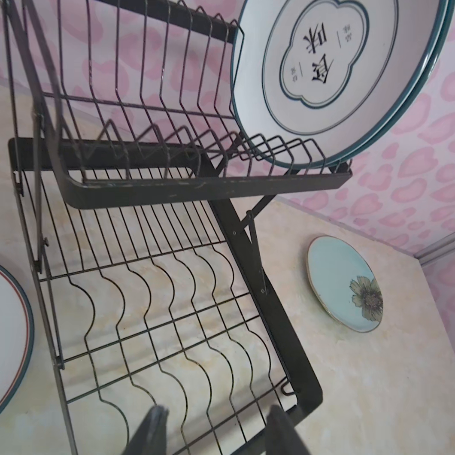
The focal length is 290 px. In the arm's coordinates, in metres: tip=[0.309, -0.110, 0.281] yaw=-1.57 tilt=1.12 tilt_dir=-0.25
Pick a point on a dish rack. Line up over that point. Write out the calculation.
Dish rack: pixel (169, 328)
Where the gripper would land: (94, 448)
Error right in the picture ≈ 0.065 m
Error up in the picture ≈ 0.128 m
Picture right, in the arm's axes = (cos(yaw), sin(yaw)) = (cos(-1.57), sin(-1.57)) = (0.001, -1.000)
Picture up, in the arm's axes = (-sin(yaw), cos(yaw)) = (1.000, 0.001)
Move = error right × picture right + error up × picture up = 0.065 × (0.001, -1.000) + 0.128 × (1.000, 0.001) = (0.128, -0.065) m
Target = tip + move = (0.309, -0.110) + (0.128, -0.065) = (0.437, -0.175) m
Distance to move = √(0.128² + (-0.065)²) = 0.144 m
Lined up before moving (within 0.02 m)? 0.144 ≥ 0.02, so no
